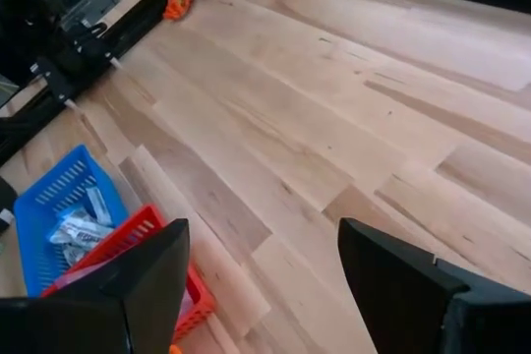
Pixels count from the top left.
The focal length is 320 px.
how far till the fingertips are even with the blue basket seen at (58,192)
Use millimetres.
278 millimetres
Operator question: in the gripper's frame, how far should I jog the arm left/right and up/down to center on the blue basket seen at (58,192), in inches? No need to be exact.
10 inches left and 4 inches down
